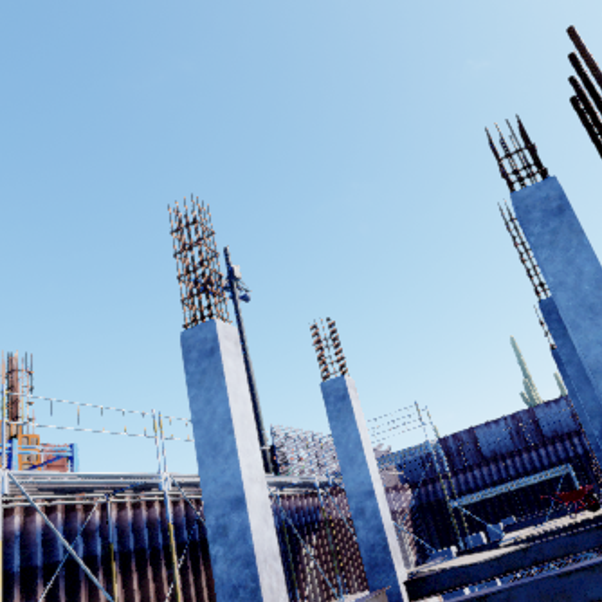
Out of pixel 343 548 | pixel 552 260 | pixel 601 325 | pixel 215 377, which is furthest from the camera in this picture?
pixel 343 548

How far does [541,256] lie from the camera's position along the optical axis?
6616 mm

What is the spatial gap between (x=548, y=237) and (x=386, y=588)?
7.50 metres

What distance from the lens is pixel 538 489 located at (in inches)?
1269

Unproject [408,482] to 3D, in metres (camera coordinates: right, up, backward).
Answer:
(7.24, -11.70, -37.99)

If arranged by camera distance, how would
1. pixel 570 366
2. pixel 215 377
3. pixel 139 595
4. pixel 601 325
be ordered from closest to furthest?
pixel 601 325 → pixel 215 377 → pixel 570 366 → pixel 139 595

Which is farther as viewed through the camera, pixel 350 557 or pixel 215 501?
pixel 350 557

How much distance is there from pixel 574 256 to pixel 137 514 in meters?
12.0

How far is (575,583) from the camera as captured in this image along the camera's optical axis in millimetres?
5875

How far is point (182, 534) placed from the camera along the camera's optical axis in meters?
15.7

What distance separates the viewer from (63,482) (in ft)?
35.4

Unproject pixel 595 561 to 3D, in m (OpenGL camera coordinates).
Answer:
(3.04, -2.65, -5.77)

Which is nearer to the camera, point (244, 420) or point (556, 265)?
point (556, 265)

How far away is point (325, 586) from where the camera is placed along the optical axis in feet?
70.7

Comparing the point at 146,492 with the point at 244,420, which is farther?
the point at 146,492

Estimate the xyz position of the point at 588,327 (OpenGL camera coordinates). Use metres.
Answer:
(3.25, -0.29, -6.18)

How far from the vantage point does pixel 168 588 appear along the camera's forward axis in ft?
48.3

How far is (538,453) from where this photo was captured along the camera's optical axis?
32739mm

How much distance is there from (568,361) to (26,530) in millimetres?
10810

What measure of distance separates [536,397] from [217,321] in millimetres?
43156

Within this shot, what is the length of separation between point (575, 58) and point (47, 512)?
13021 millimetres

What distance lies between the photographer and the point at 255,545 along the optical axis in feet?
23.9

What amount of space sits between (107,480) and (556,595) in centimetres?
848
